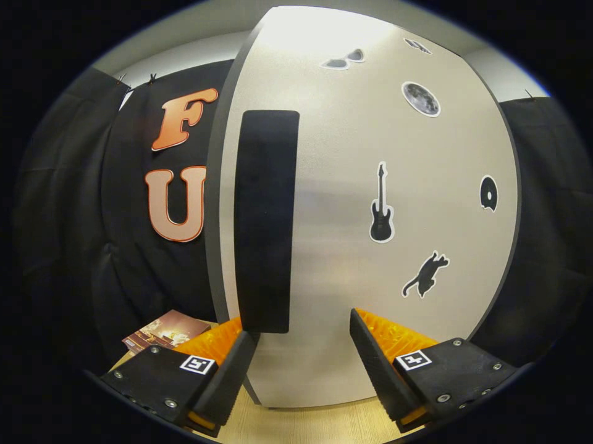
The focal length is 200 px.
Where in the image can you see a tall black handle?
[265,222]

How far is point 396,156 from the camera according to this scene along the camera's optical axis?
0.449 ft

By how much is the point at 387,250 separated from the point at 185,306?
0.859 meters

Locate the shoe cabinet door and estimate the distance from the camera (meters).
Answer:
(336, 259), 0.144 meters

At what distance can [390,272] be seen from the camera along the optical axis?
5.86 inches

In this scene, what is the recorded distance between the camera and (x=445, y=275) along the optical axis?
154mm

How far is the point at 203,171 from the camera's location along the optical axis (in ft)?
1.964

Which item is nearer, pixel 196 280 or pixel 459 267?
pixel 459 267

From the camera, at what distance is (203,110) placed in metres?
0.605

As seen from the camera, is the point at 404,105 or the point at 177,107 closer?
the point at 404,105

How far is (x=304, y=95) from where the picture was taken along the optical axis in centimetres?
12.8

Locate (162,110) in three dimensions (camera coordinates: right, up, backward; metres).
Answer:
(-0.599, 0.574, -0.609)

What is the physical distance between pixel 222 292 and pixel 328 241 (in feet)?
0.309

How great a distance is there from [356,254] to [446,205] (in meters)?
0.100

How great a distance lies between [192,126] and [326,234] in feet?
2.475

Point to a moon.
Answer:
(420, 98)

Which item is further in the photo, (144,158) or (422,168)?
(144,158)

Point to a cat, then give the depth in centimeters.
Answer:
(425, 275), 15.2 centimeters

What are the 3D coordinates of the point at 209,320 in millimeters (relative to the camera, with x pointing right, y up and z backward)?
(-369, -466, -690)

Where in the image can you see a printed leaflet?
(166, 330)

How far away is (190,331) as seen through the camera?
1.386ft

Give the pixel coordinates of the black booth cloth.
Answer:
(107, 259)

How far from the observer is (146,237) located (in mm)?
652
